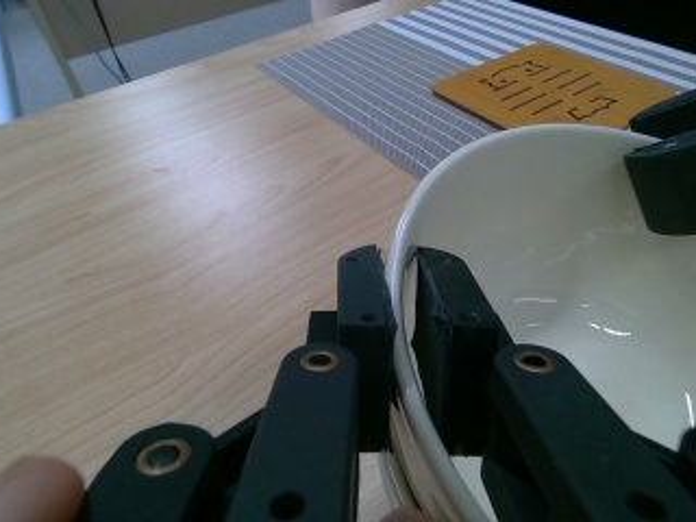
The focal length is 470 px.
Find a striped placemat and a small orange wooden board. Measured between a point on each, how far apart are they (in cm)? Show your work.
Striped placemat: at (364, 75), depth ~ 42.8 cm
Small orange wooden board: at (544, 83), depth ~ 38.6 cm
Difference in the image plane ~ 15.0 cm
Depth difference = 42.8 - 38.6 = 4.2 cm
Distance = sqrt(difference in the image plane**2 + depth difference**2) = sqrt(15.0**2 + 4.2**2) = 15.6 cm
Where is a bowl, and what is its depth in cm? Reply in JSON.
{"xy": [677, 316], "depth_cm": 15.2}
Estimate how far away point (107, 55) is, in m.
1.413
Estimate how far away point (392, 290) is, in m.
0.091
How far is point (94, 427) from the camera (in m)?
0.207
